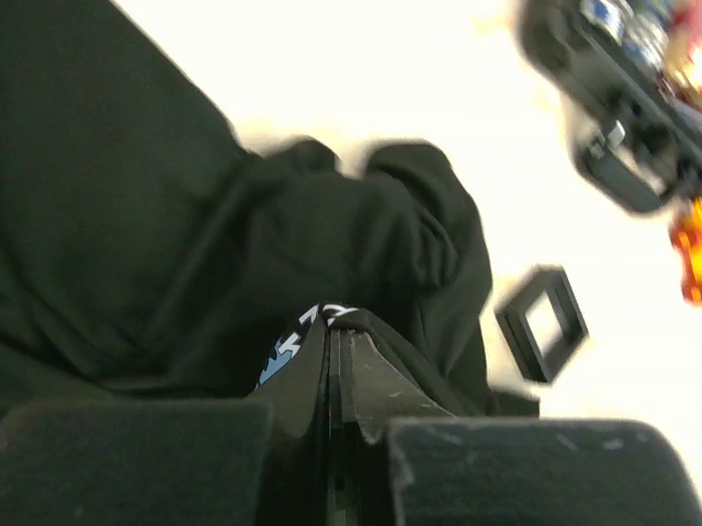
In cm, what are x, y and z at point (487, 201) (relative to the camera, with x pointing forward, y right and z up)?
(36.5, 10.4, 4.7)

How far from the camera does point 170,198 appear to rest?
203 millimetres

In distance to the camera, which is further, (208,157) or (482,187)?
(482,187)

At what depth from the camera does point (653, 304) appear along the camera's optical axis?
496 millimetres

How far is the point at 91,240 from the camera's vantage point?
0.190 metres

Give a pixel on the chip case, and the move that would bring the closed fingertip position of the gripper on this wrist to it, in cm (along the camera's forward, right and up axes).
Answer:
[634, 110], offset (25.4, 24.3, 14.9)

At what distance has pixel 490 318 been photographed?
1.193ft

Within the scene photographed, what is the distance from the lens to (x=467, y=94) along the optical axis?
1.166ft

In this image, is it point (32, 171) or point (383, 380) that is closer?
point (383, 380)

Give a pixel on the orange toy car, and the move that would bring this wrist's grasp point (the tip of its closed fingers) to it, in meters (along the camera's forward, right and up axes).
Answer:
(700,251), offset (0.363, 0.378, 0.032)

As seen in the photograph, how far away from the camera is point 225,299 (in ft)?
0.712

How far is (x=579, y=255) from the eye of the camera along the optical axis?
0.427m

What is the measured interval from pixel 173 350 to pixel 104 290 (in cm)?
4.1

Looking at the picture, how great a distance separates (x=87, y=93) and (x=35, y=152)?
0.128 ft

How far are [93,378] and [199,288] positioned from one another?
2.36 inches

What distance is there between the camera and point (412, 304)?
0.236 meters

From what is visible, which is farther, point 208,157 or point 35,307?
point 208,157

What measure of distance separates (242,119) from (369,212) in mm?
94

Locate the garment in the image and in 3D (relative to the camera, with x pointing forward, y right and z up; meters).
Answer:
(86, 220), at (0.188, -0.107, 0.017)

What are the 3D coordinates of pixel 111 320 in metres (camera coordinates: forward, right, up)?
(0.201, -0.104, -0.025)
